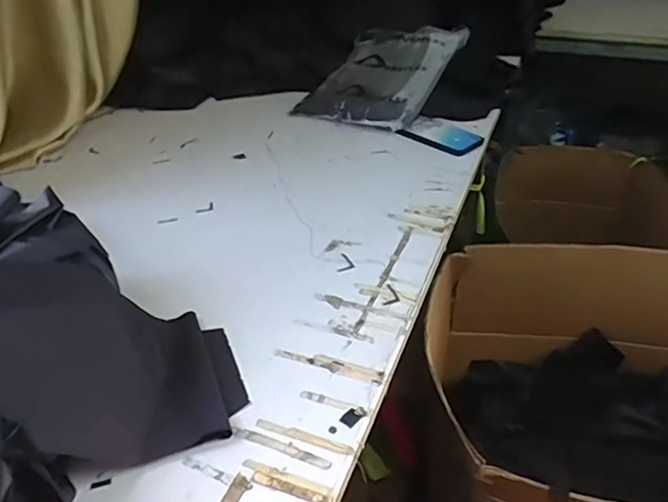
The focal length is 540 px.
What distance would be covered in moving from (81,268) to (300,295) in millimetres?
254

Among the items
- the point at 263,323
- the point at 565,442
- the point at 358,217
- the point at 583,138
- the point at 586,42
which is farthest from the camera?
the point at 583,138

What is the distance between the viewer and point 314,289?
2.230 feet

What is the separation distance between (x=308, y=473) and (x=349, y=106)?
73.1 cm

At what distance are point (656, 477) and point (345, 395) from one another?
0.713m

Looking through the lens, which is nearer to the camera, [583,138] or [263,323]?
[263,323]

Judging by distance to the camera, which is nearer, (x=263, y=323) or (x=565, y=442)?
(x=263, y=323)

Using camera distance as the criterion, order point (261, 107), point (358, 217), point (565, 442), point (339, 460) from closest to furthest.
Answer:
point (339, 460) < point (358, 217) < point (565, 442) < point (261, 107)

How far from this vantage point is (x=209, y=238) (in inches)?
30.45

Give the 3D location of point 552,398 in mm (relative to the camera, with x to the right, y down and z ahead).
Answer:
(421, 283, 1031)

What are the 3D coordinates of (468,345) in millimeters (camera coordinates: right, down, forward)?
(289, 201, 1147)

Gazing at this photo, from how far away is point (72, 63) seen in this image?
947 millimetres

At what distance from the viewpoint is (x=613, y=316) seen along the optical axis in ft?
3.532

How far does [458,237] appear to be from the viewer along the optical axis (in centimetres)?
141.7

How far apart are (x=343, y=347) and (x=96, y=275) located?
0.276 m

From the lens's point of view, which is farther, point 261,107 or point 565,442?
point 261,107

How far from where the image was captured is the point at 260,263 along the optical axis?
727 millimetres

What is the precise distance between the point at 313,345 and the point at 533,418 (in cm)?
63.6

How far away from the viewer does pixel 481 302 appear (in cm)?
107.4

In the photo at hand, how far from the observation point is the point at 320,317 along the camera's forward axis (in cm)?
64.3

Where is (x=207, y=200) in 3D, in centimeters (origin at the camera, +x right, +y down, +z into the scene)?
(-20.1, -8.0, 85.1)

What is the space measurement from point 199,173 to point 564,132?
151.1 centimetres

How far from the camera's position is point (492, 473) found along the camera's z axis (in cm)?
64.1
